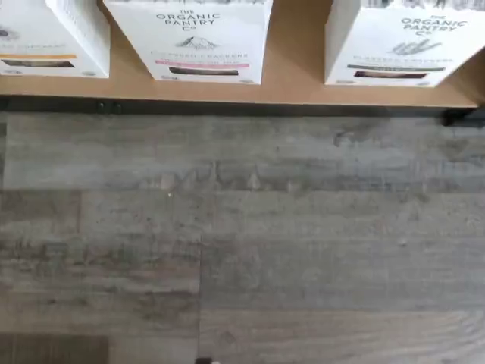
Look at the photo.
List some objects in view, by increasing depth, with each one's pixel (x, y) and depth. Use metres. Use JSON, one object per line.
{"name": "white cracker box", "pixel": [369, 42], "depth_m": 0.392}
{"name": "white cracker box", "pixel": [218, 41], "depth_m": 0.396}
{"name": "white cracker box", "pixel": [59, 38], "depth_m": 0.416}
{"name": "wooden shelf", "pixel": [294, 73], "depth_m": 0.519}

